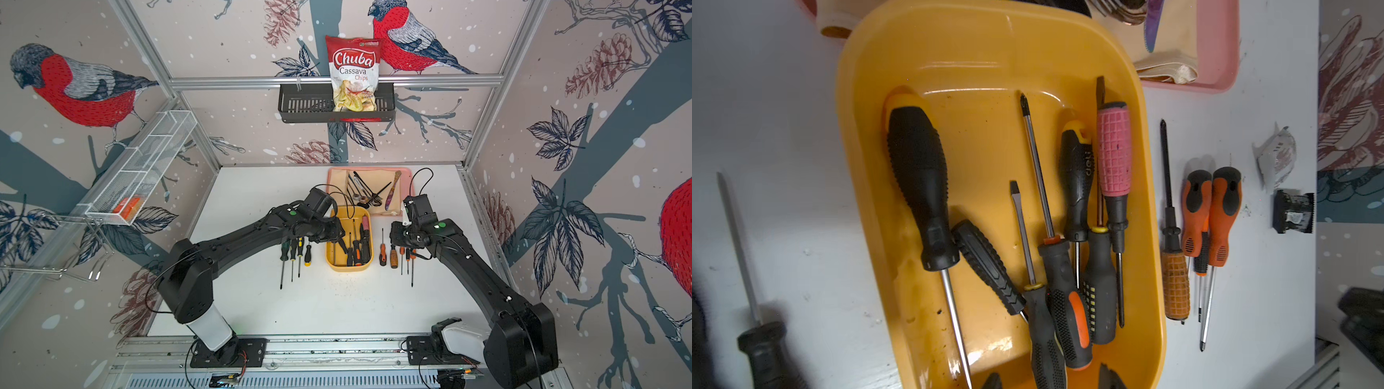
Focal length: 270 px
My fingers reach the pink-handled screwdriver located at (1113, 151) once I move 4.0 centimetres to the right, 5.5 centimetres up and 11.0 centimetres forward.
The side offset from the fingertips to the black-and-orange screwdriver located at (1068, 317) works out to 1.3 centimetres to the right.
The forward offset of the slim black handle located at (1043, 349) from the gripper's fingertips along the tool axis is 7.0 centimetres.
